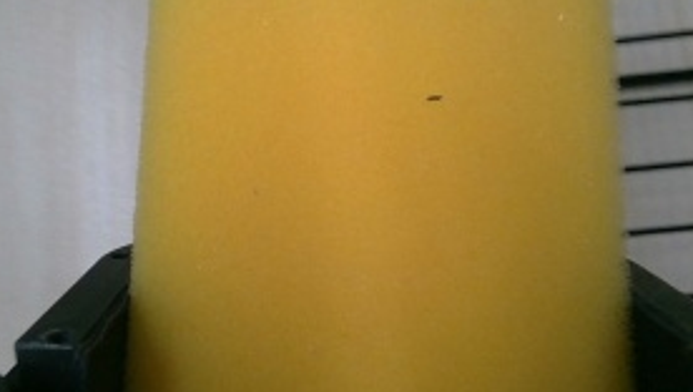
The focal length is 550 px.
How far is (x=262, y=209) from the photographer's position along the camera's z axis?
6.5 centimetres

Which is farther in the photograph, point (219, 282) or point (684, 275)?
point (684, 275)

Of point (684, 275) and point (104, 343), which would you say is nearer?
point (104, 343)

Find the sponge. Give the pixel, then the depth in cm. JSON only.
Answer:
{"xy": [377, 232], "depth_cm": 6.5}

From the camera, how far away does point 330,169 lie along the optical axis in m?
0.07

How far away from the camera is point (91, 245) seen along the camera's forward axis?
17.6cm

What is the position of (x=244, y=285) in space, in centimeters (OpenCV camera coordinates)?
(-1.2, 1.1, 6.4)

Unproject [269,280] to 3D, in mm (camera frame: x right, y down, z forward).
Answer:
(-9, 10, 64)

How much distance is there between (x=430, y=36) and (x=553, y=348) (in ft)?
0.13

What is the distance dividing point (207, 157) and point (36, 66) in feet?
0.52

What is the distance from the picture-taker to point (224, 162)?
66 mm

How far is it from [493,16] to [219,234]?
4.3 cm

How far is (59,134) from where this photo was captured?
0.600 ft

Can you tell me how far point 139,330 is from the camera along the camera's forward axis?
6.5 cm

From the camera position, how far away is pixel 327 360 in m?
0.06

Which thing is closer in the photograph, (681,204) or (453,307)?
(453,307)

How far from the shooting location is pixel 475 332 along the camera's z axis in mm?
64
